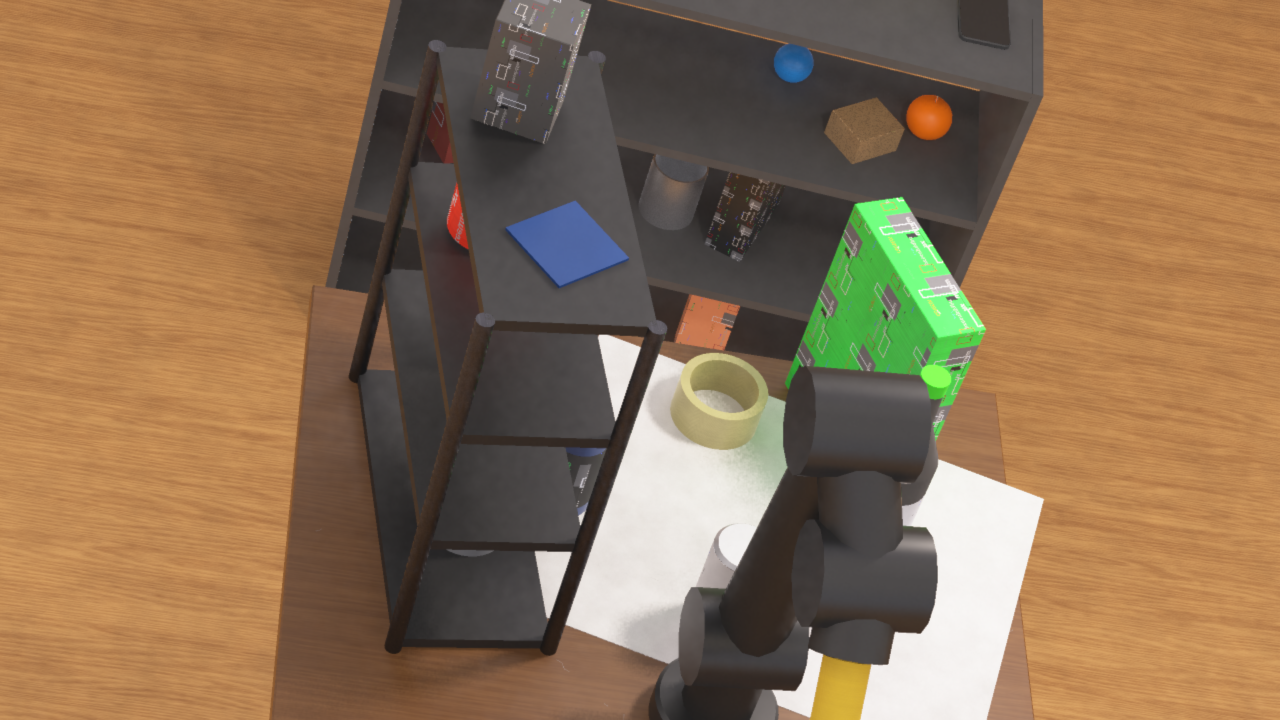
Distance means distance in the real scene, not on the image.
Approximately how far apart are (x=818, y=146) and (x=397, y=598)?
157.2 centimetres

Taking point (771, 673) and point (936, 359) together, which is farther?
point (936, 359)

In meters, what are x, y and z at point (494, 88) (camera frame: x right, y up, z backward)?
(-0.133, 0.248, -2.808)

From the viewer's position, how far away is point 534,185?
279.8 centimetres

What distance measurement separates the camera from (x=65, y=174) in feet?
15.333

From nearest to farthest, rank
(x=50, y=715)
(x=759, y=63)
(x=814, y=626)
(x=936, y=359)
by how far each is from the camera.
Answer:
(x=814, y=626)
(x=936, y=359)
(x=50, y=715)
(x=759, y=63)

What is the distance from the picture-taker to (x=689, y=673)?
9.542ft

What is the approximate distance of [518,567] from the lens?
10.108 feet

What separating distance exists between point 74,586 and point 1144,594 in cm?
158.2

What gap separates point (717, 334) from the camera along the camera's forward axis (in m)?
4.619

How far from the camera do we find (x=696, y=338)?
15.199ft

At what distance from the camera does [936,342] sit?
3.067 m

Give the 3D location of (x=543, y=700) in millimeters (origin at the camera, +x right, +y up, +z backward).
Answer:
(-94, -331, -2990)

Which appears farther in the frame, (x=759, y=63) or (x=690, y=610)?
(x=759, y=63)

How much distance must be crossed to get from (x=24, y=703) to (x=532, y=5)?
160.2cm

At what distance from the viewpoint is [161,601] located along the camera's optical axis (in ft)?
13.653

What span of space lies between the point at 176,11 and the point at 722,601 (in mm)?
2403
